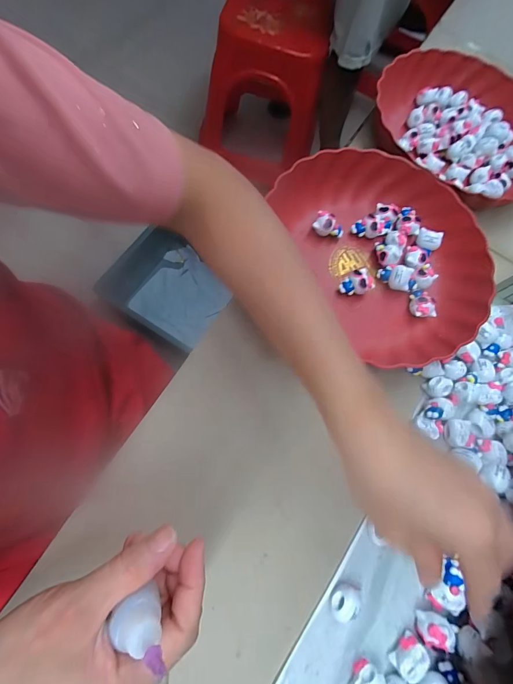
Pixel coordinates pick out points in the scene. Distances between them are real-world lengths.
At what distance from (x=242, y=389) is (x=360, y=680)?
23.2 centimetres

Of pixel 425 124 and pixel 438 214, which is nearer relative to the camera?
pixel 438 214

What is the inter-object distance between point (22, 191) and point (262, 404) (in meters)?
0.238

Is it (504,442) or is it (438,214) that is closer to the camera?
(504,442)

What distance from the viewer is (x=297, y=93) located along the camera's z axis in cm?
109.1

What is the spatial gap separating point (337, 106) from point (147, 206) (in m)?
1.234

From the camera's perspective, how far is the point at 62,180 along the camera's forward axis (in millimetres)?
185

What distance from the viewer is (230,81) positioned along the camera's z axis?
1.117m

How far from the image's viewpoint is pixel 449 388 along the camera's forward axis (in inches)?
13.19

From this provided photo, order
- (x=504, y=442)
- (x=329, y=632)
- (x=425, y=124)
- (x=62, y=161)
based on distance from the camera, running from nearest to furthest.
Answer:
(x=62, y=161)
(x=329, y=632)
(x=504, y=442)
(x=425, y=124)

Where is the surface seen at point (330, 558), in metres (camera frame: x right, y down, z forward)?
(0.062, 0.181, 0.280)

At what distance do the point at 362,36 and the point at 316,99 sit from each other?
15.22 inches

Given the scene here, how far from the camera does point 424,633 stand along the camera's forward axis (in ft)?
0.834

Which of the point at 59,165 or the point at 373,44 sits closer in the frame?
the point at 59,165

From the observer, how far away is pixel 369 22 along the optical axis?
720 mm

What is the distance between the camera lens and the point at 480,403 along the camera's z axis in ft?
1.071

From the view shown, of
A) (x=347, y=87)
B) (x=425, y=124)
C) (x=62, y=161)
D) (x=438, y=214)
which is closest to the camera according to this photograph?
(x=62, y=161)

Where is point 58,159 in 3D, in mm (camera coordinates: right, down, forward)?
(-104, -96, 176)

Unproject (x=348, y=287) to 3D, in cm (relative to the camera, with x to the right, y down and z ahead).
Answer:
(9.8, -5.8, 35.8)

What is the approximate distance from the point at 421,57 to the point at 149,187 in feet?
1.542

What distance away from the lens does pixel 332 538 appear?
28.4cm

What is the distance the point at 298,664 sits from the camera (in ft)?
0.853

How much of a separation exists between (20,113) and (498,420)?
422 mm
